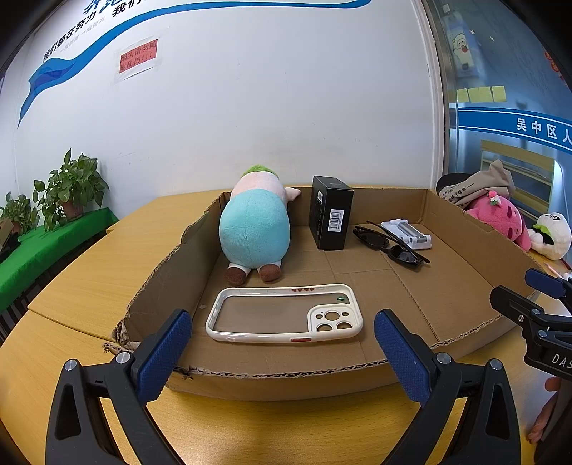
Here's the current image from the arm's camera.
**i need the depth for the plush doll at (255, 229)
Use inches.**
10.4 inches

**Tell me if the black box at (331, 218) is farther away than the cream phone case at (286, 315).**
Yes

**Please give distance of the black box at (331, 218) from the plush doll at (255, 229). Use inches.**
4.8 inches

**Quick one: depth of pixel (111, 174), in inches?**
32.5 inches

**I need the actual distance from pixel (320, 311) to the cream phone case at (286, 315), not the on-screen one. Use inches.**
1.4 inches

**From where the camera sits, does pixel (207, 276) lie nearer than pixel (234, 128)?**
Yes

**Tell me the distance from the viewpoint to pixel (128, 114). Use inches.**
27.6 inches

